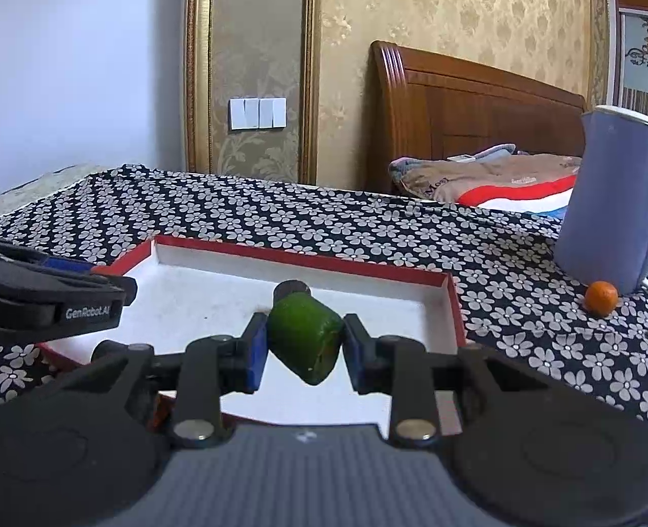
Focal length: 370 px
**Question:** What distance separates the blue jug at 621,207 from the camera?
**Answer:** Maybe 36.7 centimeters.

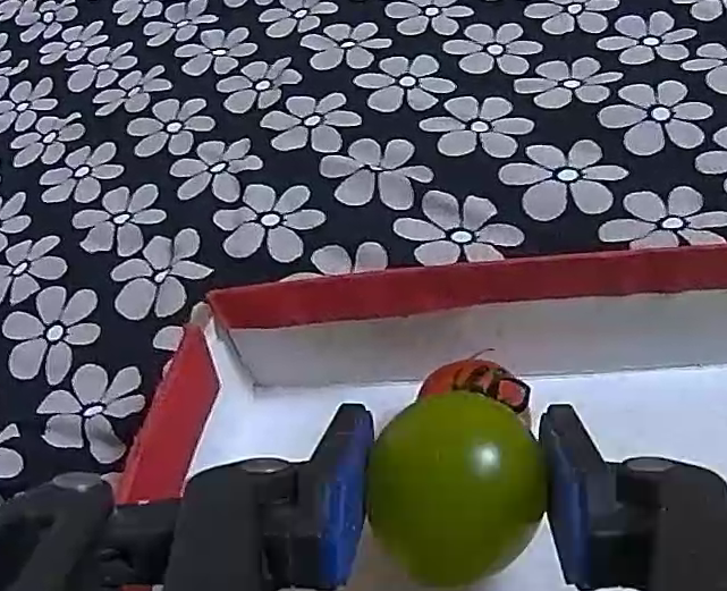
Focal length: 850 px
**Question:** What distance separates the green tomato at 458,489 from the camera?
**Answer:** Maybe 13.2 centimeters.

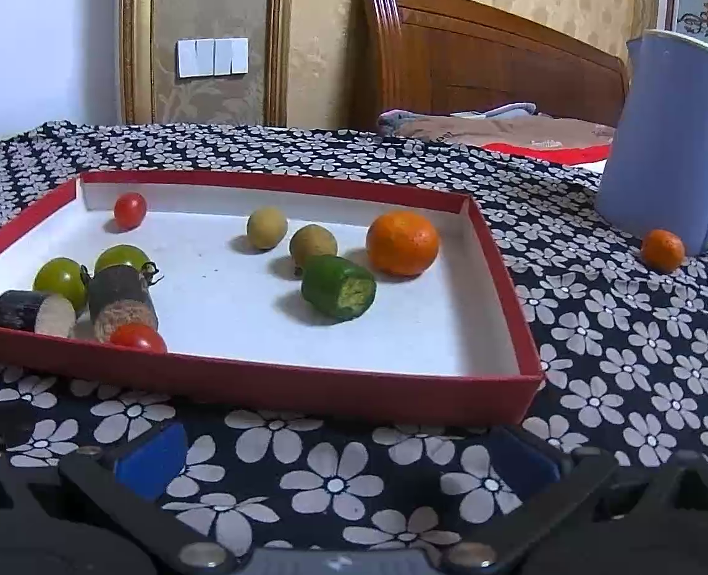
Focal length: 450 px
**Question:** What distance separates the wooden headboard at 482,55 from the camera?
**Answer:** Maybe 136.6 centimeters.

